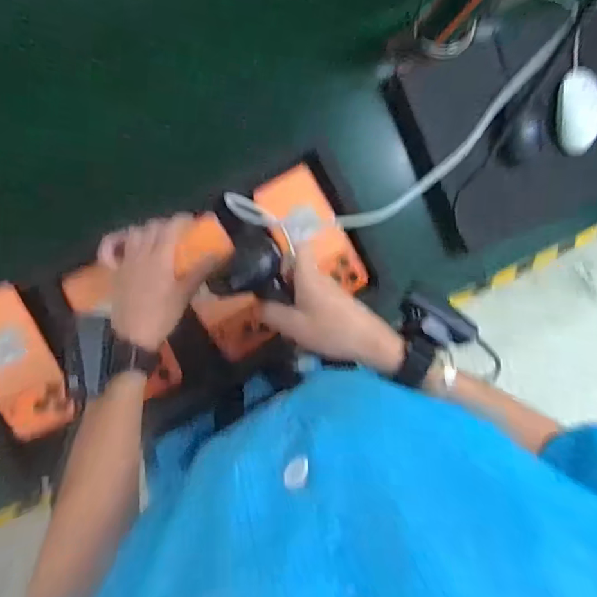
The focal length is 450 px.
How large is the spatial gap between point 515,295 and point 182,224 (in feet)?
5.096

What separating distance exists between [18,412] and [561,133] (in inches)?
30.96

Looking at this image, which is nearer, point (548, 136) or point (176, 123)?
point (176, 123)

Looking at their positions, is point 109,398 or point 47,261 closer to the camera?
point 109,398

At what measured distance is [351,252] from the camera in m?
0.547

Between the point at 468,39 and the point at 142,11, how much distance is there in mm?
426

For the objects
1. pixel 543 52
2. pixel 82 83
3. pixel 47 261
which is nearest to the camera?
pixel 543 52

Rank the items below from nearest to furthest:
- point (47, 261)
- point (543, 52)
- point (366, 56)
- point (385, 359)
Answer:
1. point (543, 52)
2. point (385, 359)
3. point (47, 261)
4. point (366, 56)

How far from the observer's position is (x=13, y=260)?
482 millimetres

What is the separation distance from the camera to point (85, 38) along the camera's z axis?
1.406 ft

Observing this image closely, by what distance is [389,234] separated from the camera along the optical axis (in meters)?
0.680

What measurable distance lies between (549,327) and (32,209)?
168.2cm

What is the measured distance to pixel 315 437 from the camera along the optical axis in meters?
0.336

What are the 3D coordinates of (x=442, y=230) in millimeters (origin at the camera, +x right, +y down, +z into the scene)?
(220, -107, 673)

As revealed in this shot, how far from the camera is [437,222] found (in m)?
0.673

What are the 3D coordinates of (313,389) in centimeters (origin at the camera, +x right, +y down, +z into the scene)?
(1.3, 7.3, 40.0)

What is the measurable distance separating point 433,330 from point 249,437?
17.7 cm

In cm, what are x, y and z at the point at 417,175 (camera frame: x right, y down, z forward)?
(17.8, -18.6, 64.6)

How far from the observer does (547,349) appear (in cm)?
168.1

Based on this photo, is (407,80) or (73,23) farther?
(407,80)

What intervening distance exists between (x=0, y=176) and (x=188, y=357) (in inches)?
11.82

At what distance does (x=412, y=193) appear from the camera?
10.69 inches

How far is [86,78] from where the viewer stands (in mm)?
446
